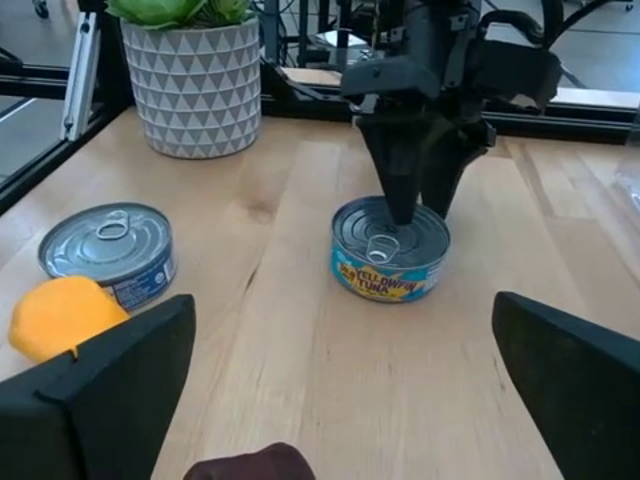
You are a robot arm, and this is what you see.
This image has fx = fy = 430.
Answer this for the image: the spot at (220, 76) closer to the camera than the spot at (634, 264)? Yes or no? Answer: no
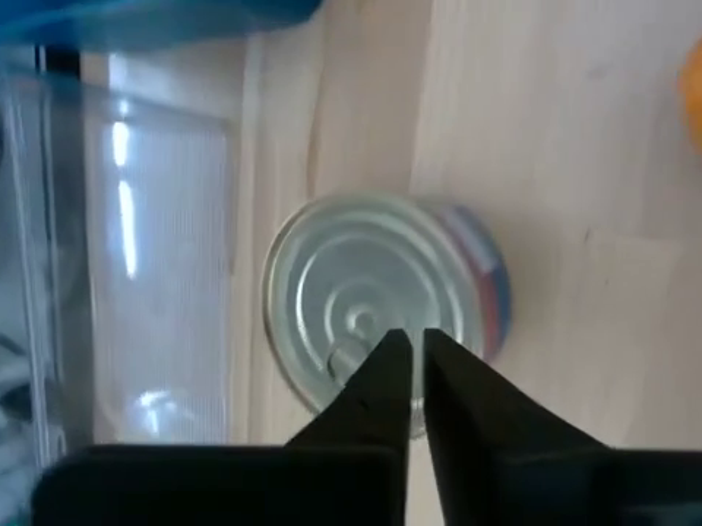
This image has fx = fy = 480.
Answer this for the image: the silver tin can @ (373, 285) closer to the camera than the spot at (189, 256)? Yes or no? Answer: yes
